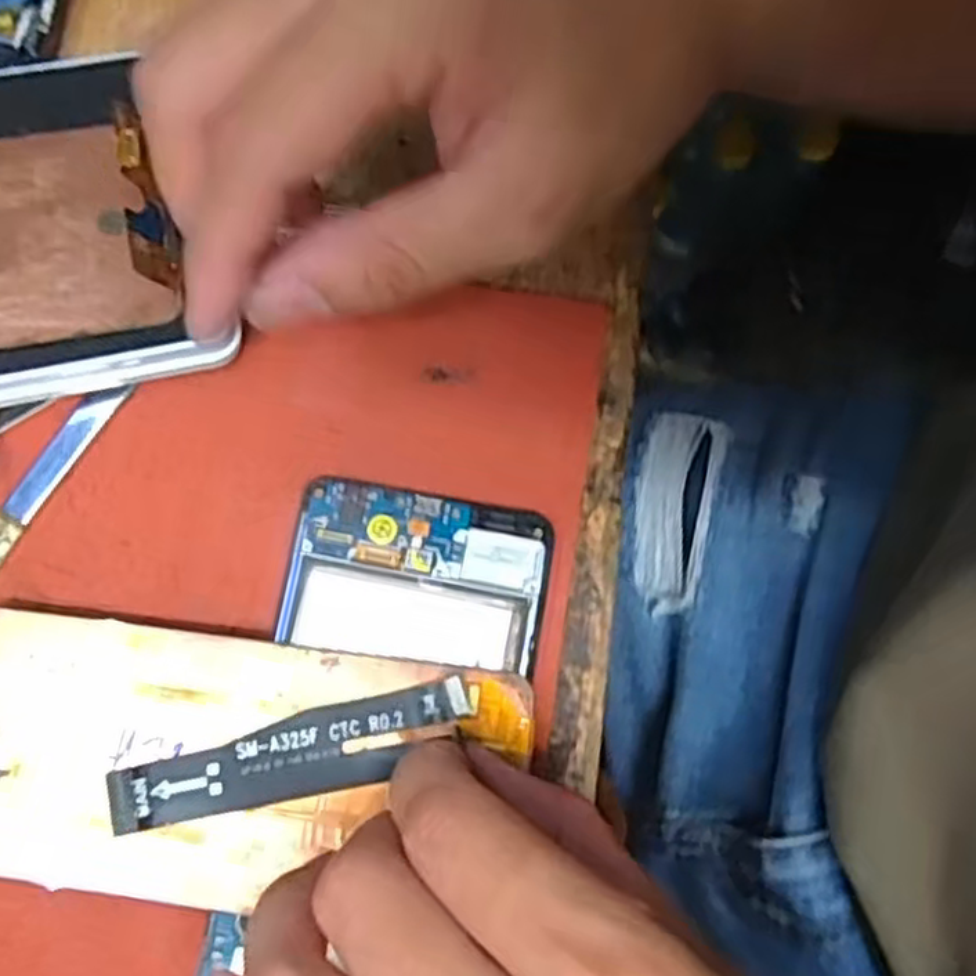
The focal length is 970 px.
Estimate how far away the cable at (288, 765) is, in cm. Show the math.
Edge pixels: (107, 797), (472, 710)
Actual size ≈ 9.7 cm
Size in pixels = √((472 - 107)² + (797 - 710)²) = 375 px
Depth = focal length · actual size / size in pixels = 970 · 9.7 / 375 = 25.1 cm
